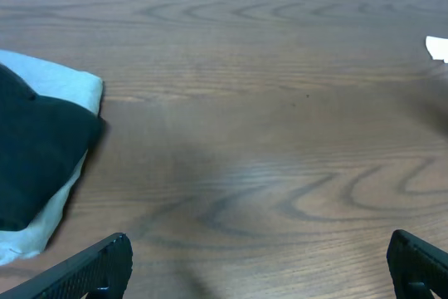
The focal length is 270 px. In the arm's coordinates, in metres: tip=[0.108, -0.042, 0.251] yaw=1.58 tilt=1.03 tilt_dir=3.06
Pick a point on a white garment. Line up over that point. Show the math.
White garment: pixel (59, 82)
Spot straight below the gripper: (219, 296)
Error right in the image ≈ -0.249 m
Error up in the image ≈ 0.256 m
Image right, in the arm's axes = (cos(yaw), sin(yaw)) = (cos(1.58), sin(1.58)) = (-0.009, 1.000)
Image up, in the arm's axes = (-sin(yaw), cos(yaw)) = (-1.000, -0.009)
Move = error right · image right + error up · image up = -0.249 · (-0.009, 1.000) + 0.256 · (-1.000, -0.009) = (-0.254, -0.251) m
Target = tip + move = (0.108, -0.042) + (-0.254, -0.251) = (-0.146, -0.293) m
Length of the move = √((-0.254)² + (-0.251)²) = 0.357 m
Lined up already (within 0.02 m)? 0.357 ≥ 0.02, so no
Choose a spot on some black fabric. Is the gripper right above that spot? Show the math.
Black fabric: pixel (42, 129)
Spot straight below the gripper: (219, 296)
Error right in the image ≈ -0.222 m
Error up in the image ≈ 0.161 m
Image right, in the arm's axes = (cos(yaw), sin(yaw)) = (cos(1.58), sin(1.58)) = (-0.009, 1.000)
Image up, in the arm's axes = (-sin(yaw), cos(yaw)) = (-1.000, -0.009)
Move = error right · image right + error up · image up = -0.222 · (-0.009, 1.000) + 0.161 · (-1.000, -0.009) = (-0.159, -0.223) m
Target = tip + move = (0.108, -0.042) + (-0.159, -0.223) = (-0.051, -0.265) m
Length of the move = √((-0.159)² + (-0.223)²) = 0.274 m
Lined up (within 0.02 m)? 0.274 ≥ 0.02, so no
